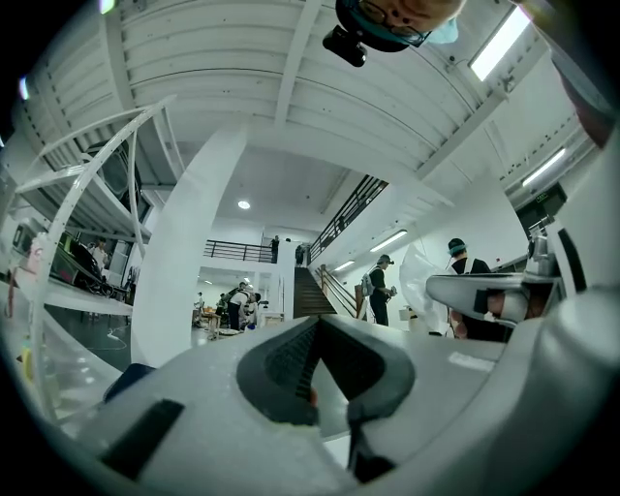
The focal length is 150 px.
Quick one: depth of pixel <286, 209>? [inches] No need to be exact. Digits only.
257
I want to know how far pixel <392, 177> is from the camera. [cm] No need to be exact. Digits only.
170
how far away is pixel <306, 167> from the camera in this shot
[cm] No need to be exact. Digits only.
464
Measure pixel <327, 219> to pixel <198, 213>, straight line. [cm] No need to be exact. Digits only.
669
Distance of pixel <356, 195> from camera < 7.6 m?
Yes
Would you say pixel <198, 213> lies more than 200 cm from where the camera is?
No
